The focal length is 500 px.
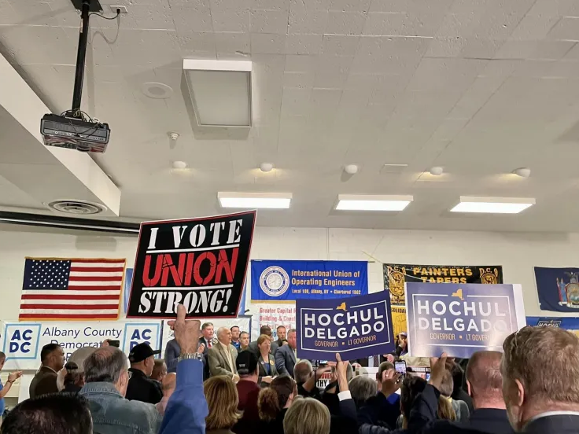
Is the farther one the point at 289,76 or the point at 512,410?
the point at 289,76

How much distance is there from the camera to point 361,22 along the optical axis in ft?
12.0

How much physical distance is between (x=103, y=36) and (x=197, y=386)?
3.14 metres

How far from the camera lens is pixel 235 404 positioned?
102 inches

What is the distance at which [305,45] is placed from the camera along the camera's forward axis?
3934mm

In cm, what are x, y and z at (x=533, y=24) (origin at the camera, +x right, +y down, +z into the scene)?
(177, -140, 369)

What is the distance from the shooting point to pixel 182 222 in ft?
8.73

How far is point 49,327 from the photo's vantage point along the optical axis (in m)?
8.69

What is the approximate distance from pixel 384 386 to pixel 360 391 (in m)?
0.31

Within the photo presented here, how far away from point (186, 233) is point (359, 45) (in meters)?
2.22

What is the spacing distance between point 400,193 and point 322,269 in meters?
2.45

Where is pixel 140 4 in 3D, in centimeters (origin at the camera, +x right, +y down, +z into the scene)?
(-104, -149, 345)

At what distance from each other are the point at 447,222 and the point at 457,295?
20.2 ft

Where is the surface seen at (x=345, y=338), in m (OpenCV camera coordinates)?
(0.46, 1.00, 4.09)

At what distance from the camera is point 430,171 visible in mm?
6638

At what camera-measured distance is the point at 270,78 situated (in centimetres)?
440

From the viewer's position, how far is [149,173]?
6791 millimetres

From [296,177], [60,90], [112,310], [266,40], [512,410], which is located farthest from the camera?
[112,310]

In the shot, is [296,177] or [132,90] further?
[296,177]

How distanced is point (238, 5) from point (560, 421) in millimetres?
3149

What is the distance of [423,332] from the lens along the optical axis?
332 cm

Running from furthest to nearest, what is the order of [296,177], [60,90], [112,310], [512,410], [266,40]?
[112,310]
[296,177]
[60,90]
[266,40]
[512,410]

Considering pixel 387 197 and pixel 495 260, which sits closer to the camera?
pixel 387 197
